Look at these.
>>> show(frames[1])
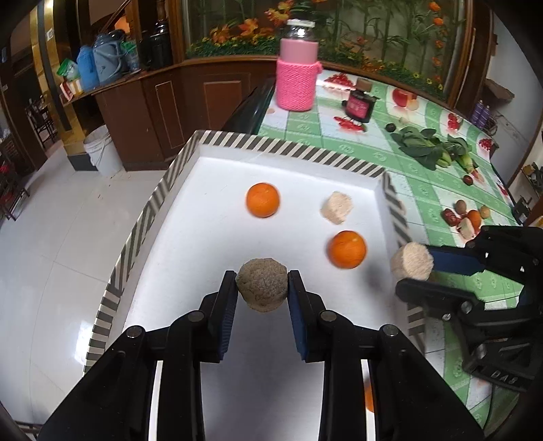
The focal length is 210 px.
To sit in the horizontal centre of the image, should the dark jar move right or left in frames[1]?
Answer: left
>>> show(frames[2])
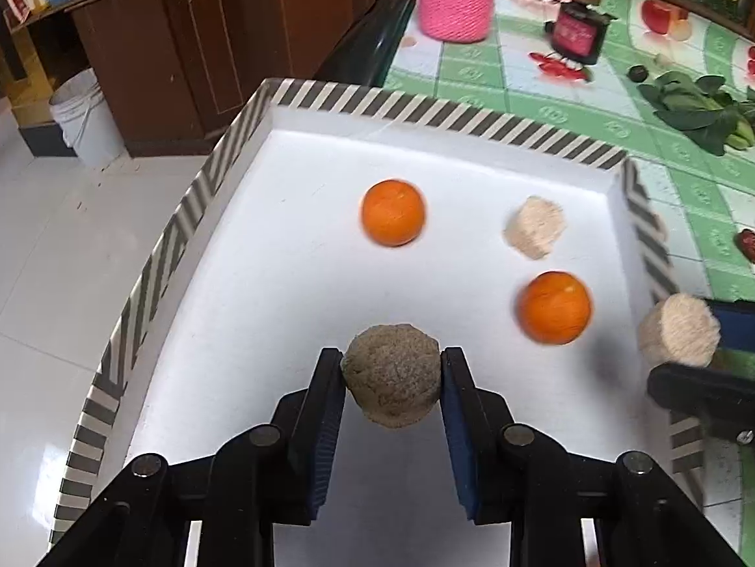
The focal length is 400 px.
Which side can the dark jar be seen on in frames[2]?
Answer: right
